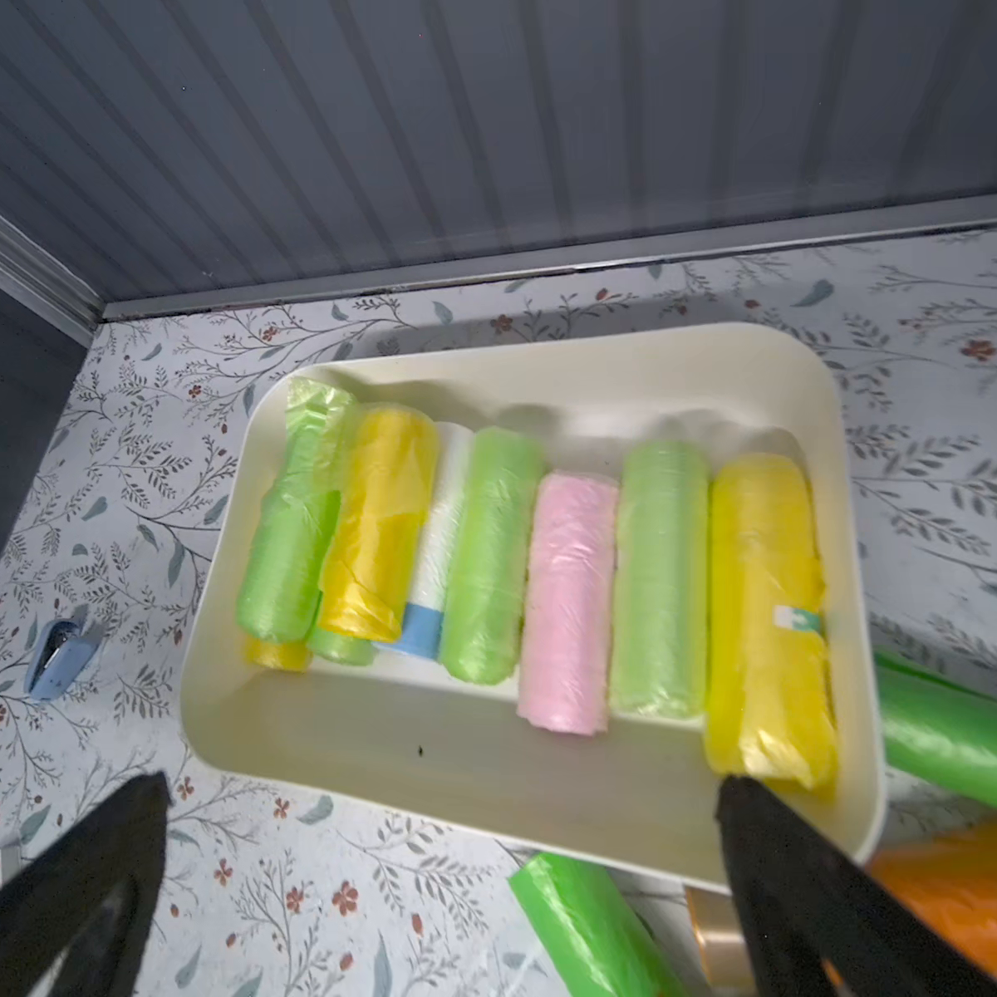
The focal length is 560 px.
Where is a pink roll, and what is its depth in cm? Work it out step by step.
Pixel: (569, 552)
Edge pixels: (526, 600), (610, 605)
Span in pixels = sqrt((610 - 526)^2 + (605 - 600)^2) = 84 px
Physical span ≈ 4.7 cm
Depth = focal length * physical span / span in pixels = 560 * 4.7 / 84 = 31.3 cm
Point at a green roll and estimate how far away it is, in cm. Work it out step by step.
Pixel: (481, 631)
Edge pixels: (473, 682), (509, 431)
Span in pixels = sqrt((509 - 473)^2 + (682 - 431)^2) = 254 px
Physical span ≈ 14.3 cm
Depth = focal length * physical span / span in pixels = 560 * 14.3 / 254 = 31.5 cm
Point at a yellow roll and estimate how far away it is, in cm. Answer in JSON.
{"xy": [768, 708], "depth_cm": 26.2}
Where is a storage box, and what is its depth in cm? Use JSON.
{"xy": [392, 735], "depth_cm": 36.5}
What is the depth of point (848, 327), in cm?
36.2
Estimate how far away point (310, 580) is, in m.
0.344
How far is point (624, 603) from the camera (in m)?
0.307
